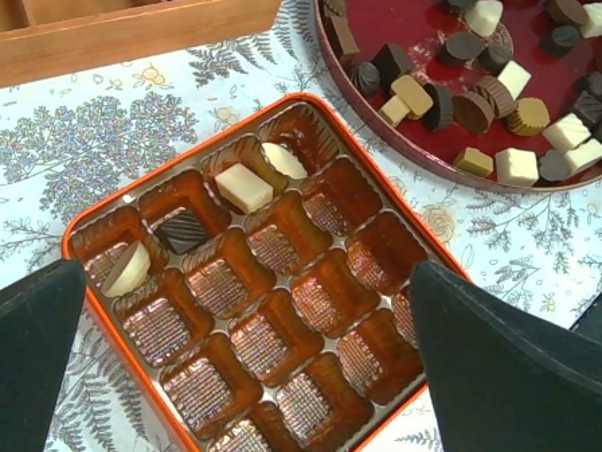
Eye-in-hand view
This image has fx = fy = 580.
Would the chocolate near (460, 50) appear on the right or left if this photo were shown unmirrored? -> right
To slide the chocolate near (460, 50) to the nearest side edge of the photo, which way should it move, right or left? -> right
